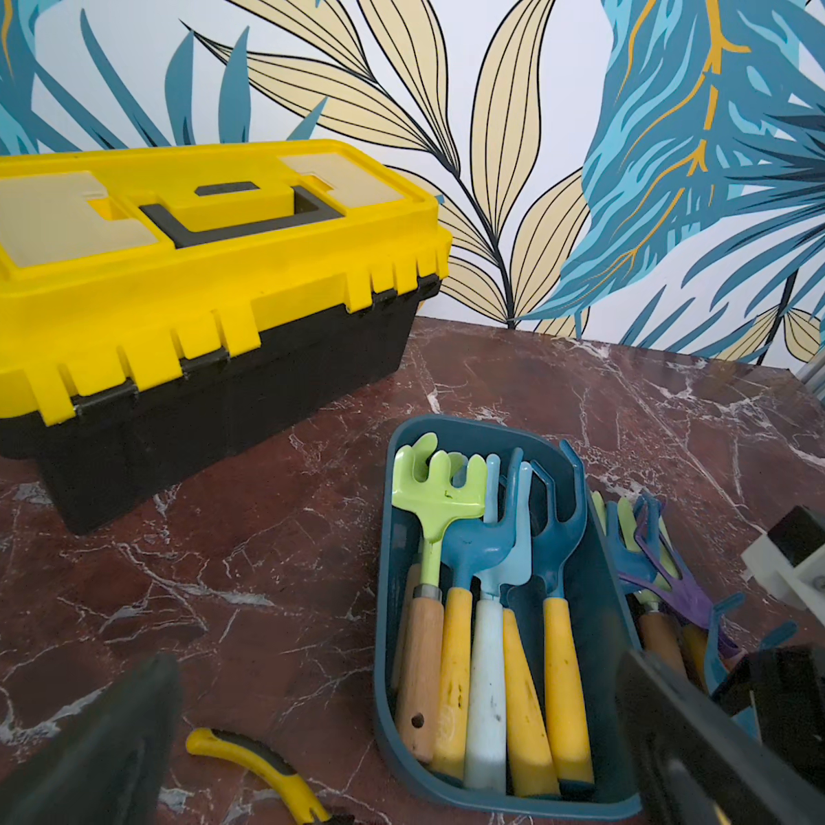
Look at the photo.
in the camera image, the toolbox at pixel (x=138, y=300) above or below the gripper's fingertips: above
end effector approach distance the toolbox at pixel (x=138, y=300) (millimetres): 178
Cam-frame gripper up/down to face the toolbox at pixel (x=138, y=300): up
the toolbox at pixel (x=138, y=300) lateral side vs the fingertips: left
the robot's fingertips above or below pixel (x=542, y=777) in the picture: above
